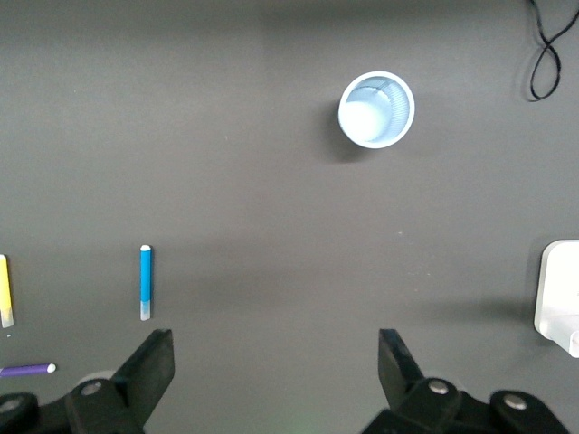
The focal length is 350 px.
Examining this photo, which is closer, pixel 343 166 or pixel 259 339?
pixel 343 166

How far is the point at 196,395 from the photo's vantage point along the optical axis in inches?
25.19

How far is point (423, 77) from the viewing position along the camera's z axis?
507mm

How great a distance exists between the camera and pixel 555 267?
1.789 ft

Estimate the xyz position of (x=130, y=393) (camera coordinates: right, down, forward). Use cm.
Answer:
(-5.4, 5.9, 11.6)

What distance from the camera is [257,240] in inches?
22.44

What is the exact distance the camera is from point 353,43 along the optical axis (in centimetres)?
50.1

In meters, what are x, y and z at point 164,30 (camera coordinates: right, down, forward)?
(-0.186, -0.275, 0.507)

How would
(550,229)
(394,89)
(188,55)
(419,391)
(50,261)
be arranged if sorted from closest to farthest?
1. (419,391)
2. (394,89)
3. (188,55)
4. (550,229)
5. (50,261)

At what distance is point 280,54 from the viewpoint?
50.8cm

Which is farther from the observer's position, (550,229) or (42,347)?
(42,347)

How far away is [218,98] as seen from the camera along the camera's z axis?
0.524m

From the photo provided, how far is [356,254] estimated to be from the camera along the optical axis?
569 millimetres

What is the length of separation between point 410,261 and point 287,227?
0.681 feet

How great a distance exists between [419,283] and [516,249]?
162 millimetres

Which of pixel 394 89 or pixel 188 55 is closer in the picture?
pixel 394 89

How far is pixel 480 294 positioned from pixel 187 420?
0.574 metres

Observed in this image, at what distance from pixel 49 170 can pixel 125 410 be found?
0.594 m

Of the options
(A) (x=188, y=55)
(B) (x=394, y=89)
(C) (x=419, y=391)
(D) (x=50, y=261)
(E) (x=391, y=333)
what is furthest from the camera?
(D) (x=50, y=261)

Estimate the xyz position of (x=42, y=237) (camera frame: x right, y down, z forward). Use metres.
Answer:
(-0.421, 0.032, 0.584)

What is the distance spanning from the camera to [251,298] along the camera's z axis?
593mm

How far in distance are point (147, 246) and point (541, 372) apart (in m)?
0.707

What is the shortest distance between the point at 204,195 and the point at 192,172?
1.64 inches
